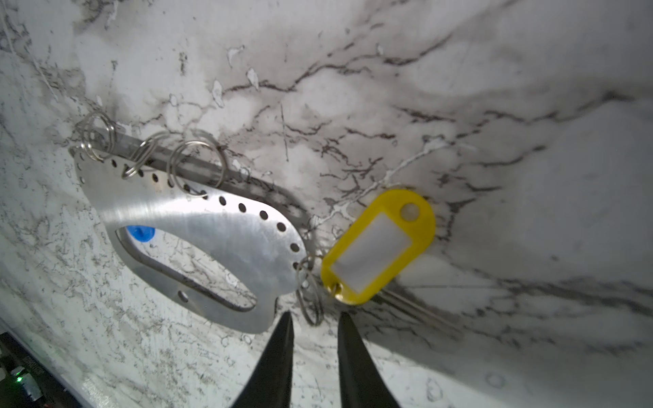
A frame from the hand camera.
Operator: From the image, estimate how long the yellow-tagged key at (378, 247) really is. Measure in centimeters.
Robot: Around 4.9 cm
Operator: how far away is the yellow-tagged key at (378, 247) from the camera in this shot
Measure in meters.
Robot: Around 0.079 m
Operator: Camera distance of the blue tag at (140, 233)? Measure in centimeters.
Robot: Around 13.9 cm
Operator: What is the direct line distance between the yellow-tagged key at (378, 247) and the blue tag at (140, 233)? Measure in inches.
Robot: Around 5.6 in
